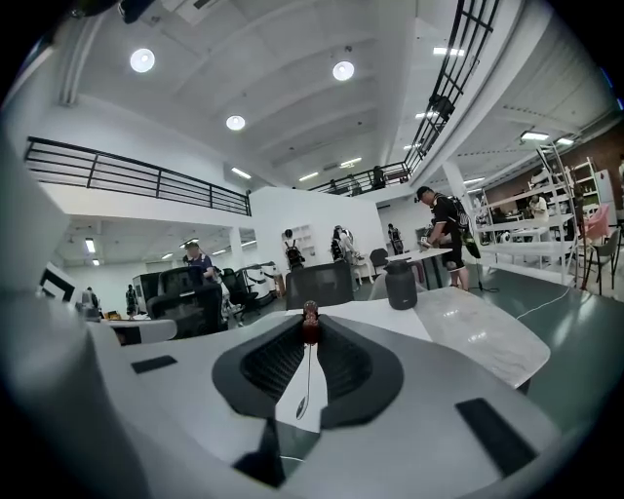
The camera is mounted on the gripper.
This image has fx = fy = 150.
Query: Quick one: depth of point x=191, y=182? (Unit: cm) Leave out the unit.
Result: 309
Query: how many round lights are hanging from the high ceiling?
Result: there are three round lights.
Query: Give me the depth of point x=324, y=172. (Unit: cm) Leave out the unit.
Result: 693
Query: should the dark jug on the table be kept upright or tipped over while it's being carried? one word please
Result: upright
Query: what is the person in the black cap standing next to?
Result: a white table
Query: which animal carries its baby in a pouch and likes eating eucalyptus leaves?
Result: a koala
